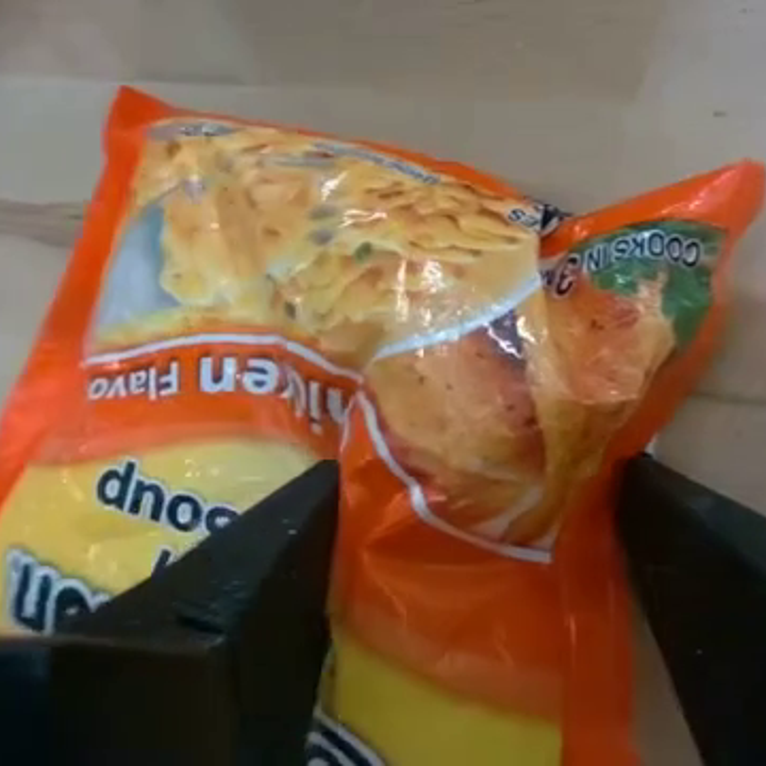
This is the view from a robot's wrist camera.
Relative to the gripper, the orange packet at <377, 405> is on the left.
